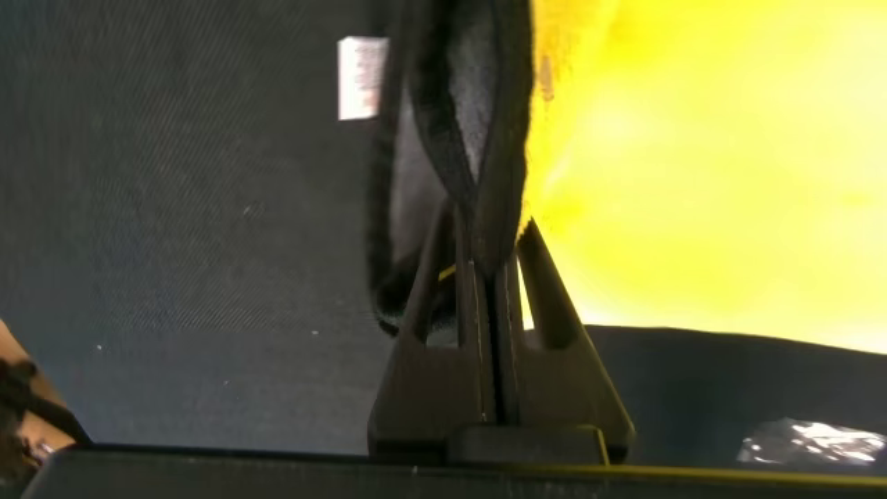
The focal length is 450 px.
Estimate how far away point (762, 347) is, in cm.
19.6
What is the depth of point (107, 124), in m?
0.182
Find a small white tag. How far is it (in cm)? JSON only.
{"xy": [363, 76], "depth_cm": 16.2}
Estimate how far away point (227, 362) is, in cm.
23.8
